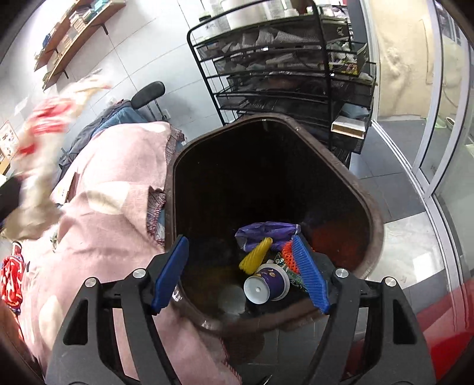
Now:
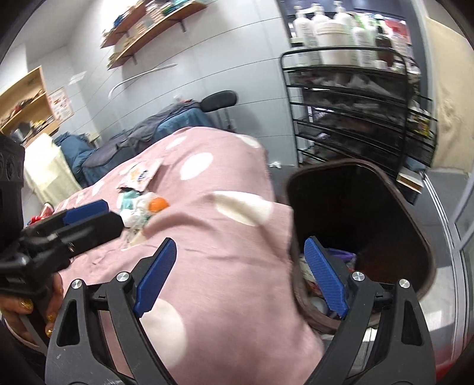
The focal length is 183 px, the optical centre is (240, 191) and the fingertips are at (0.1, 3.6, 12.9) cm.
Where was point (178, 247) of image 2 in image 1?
[64, 247]
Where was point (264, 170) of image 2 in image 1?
[162, 153]
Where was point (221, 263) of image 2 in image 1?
[82, 257]
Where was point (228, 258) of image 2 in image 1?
[87, 251]
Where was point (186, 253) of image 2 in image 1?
[66, 252]
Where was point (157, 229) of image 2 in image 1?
[62, 236]
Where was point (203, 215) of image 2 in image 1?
[77, 214]
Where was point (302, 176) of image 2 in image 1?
[198, 148]
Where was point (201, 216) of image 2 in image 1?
[75, 215]
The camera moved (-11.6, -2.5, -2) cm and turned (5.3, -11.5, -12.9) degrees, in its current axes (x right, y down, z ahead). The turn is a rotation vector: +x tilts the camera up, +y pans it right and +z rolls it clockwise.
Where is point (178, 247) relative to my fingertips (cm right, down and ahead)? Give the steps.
Same point in image 1: (64, 247)
Lens distortion: too large to triangulate
Estimated depth ≈ 18.1 cm
Right of the camera ≈ -6.6 cm
Down from the camera ≈ 6.0 cm
From the fingertips = (right, down, depth) - fingertips = (-6.6, 6.0, 18.1) - (0.1, 3.6, 12.9) = (-6.7, 2.4, 5.2) cm
If I closed now, would that point be between the fingertips? no
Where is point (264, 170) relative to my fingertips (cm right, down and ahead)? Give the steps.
Same point in image 1: (162, 153)
Lens distortion: too large to triangulate
Estimated depth ≈ 37.0 cm
Right of the camera = (x - centre x) * depth / focal length = (264 - 240) * 37.0 / 183 = 4.9 cm
Down from the camera = (y - centre y) * depth / focal length = (170 - 191) * 37.0 / 183 = -4.2 cm
From the fingertips = (right, down, depth) - fingertips = (4.9, -4.2, 37.0) - (0.1, 3.6, 12.9) = (4.8, -7.8, 24.1) cm
If I closed now, would that point be between the fingertips? no
